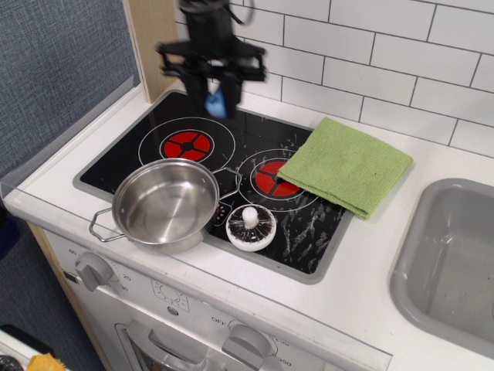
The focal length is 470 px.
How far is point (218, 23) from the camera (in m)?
0.401
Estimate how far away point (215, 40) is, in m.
0.406
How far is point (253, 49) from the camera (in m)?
0.422
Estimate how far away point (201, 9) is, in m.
0.383
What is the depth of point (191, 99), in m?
0.455
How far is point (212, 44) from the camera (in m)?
0.410
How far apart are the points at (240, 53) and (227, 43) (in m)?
0.022
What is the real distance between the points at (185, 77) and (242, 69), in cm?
5.4
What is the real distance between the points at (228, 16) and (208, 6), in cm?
4.1
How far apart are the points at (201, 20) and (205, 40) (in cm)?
1.8
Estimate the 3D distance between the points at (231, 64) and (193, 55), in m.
0.036
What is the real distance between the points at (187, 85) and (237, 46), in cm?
5.9
